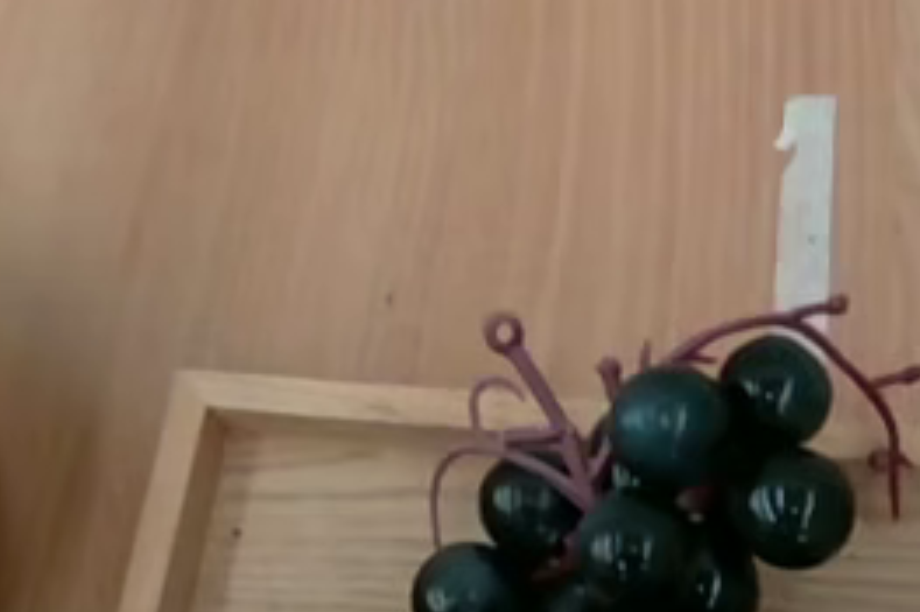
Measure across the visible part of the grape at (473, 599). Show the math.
Real span: about 2.0 cm
Edge pixels: (414, 599), (526, 599)
Apparent span = 526 - 414 = 112 px
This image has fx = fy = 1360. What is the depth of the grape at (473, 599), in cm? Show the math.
Distance = focal length * real span / apparent span = 1360 * 2.0 / 112 = 24.3 cm
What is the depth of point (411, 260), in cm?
31.7
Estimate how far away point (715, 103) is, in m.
0.33
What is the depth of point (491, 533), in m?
0.25
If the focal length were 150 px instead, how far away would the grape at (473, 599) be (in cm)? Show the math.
Distance = focal length * real span / apparent span = 150 * 2.0 / 112 = 2.7 cm
